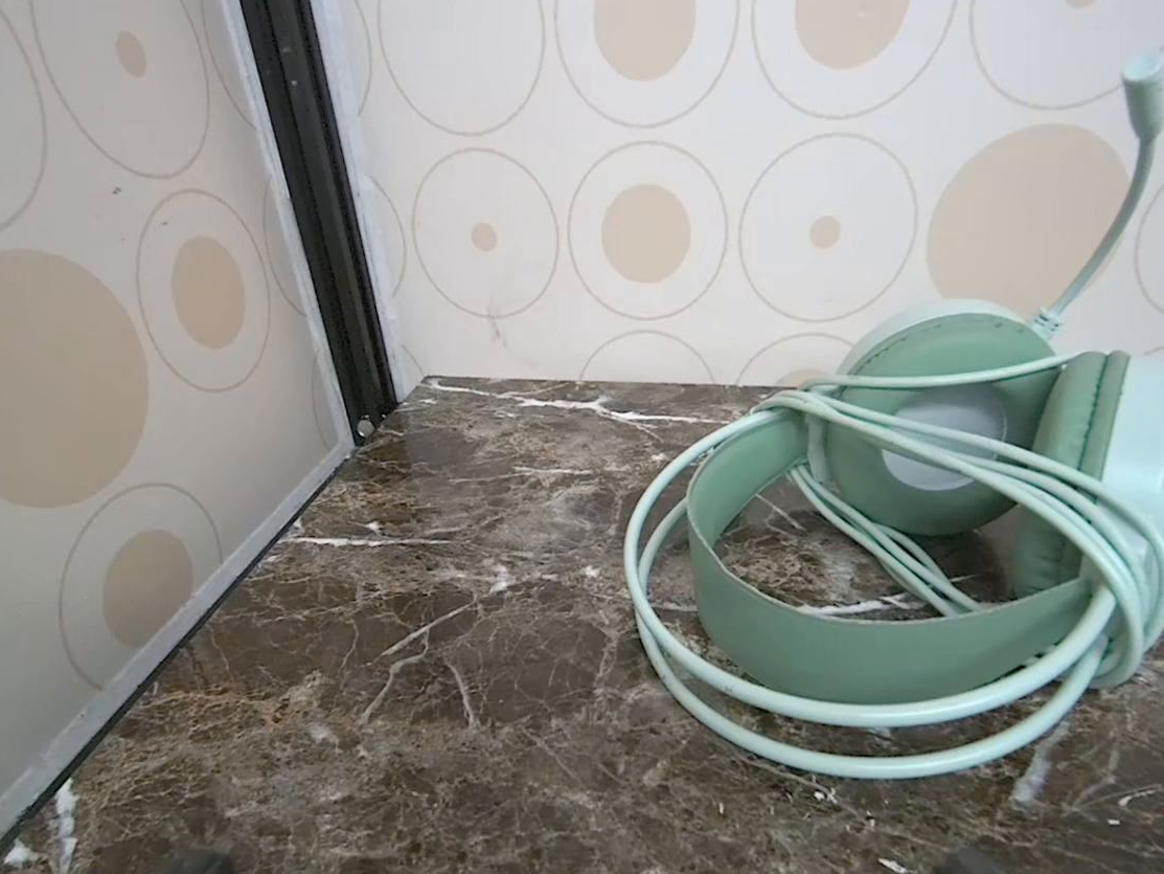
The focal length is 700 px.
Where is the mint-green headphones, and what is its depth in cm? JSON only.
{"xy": [1011, 419], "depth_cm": 28.5}
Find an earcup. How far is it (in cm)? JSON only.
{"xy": [1074, 431], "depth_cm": 24.1}
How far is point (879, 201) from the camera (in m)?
0.42
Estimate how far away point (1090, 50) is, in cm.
36.6
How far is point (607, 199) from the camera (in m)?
0.45
